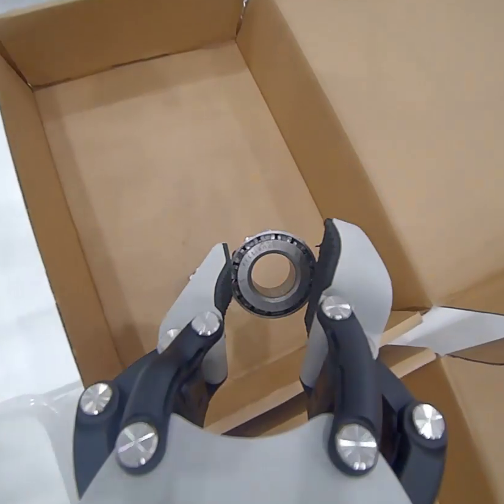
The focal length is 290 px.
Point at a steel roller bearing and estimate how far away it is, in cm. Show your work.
Location: (271, 310)
Endpoints: (268, 318), (276, 231)
Size in the image = √((276 − 268)² + (318 − 231)²) = 87 px
Physical size ≈ 3.7 cm
Distance from the camera = focal length × physical size / size in the image = 290 × 3.7 / 87 = 12.3 cm
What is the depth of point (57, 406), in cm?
20.3
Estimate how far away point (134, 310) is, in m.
0.22
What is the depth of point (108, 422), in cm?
6.6
